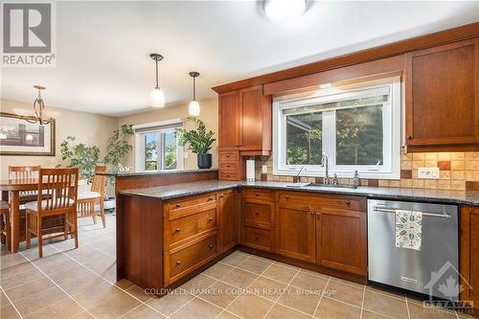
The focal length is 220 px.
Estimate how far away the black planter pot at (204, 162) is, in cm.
345.7
